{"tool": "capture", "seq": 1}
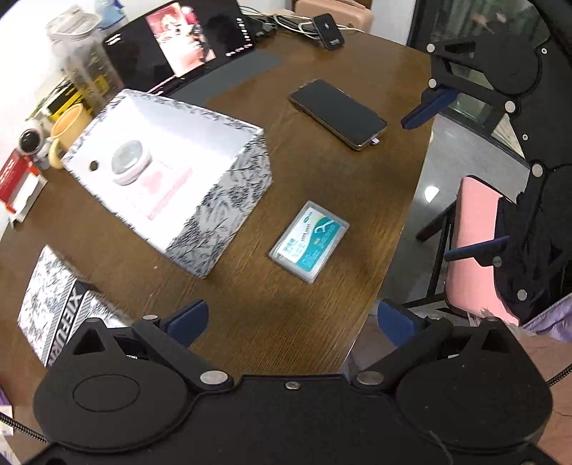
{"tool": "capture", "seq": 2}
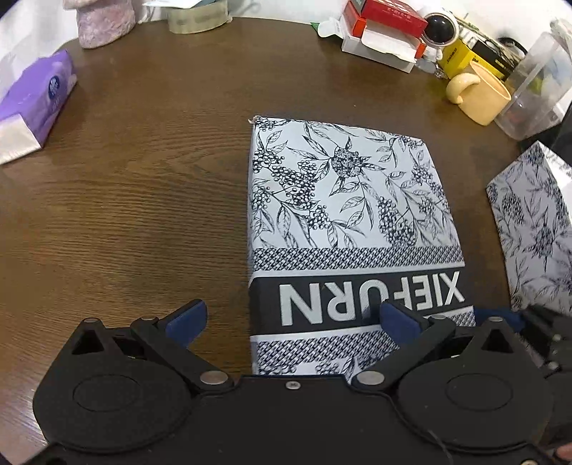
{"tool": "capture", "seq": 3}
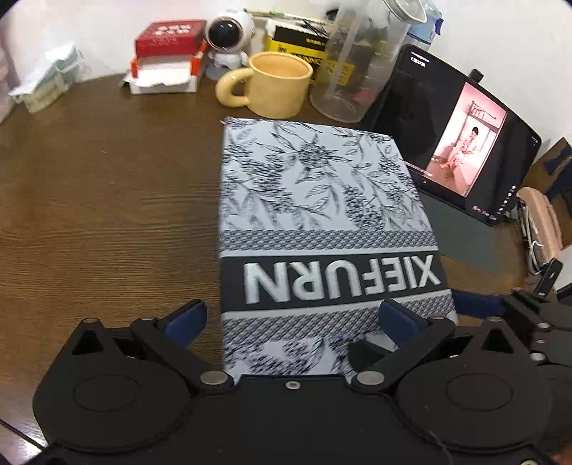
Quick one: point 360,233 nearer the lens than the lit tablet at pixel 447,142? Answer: yes
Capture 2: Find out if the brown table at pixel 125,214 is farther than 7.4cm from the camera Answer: yes
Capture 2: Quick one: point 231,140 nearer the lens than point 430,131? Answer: yes
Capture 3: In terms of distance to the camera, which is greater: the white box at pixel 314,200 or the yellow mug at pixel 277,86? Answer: the yellow mug
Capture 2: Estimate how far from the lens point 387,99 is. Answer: around 27.8cm
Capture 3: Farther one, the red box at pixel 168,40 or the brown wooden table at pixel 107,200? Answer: the red box
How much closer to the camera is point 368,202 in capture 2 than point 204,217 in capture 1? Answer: 8.0cm
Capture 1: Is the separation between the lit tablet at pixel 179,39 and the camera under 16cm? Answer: no
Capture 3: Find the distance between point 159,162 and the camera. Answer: around 27.4cm
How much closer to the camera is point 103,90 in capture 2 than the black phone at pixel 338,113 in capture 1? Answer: 16.0cm
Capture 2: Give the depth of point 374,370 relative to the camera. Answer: around 6.2cm
